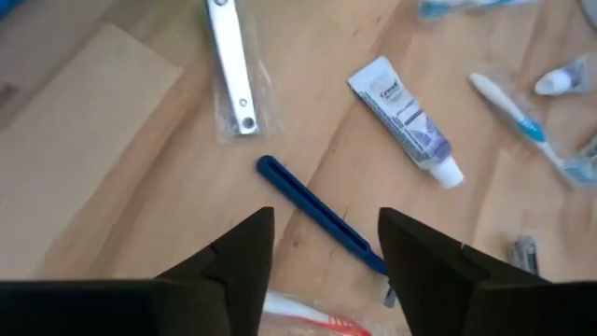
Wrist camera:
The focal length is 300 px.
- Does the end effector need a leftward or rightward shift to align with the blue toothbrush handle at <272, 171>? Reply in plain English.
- To line up with the blue toothbrush handle at <272, 171>, the gripper must shift left.
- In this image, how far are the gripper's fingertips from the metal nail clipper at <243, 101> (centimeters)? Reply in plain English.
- Right now, the metal nail clipper at <243, 101> is 9.3 cm from the gripper tips.
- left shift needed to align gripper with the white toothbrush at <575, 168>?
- no
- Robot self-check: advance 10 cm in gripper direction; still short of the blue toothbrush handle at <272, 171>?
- no
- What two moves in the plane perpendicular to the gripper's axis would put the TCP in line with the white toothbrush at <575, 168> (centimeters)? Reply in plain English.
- Aligning the claw with the white toothbrush at <575, 168> in gripper coordinates takes 23.9 cm right and 3.6 cm down.
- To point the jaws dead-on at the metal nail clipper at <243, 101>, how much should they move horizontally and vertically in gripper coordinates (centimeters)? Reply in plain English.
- To center the metal nail clipper at <243, 101> on the tool axis, the gripper moves 4.2 cm left and 3.4 cm up.
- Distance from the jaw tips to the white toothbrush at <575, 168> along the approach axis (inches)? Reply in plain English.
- For the fingertips to be even with the white toothbrush at <575, 168>, the arm must advance 6.3 in.
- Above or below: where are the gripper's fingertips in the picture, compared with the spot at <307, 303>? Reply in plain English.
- In the picture, the gripper's fingertips are above the spot at <307, 303>.
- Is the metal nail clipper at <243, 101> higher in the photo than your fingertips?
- Yes.
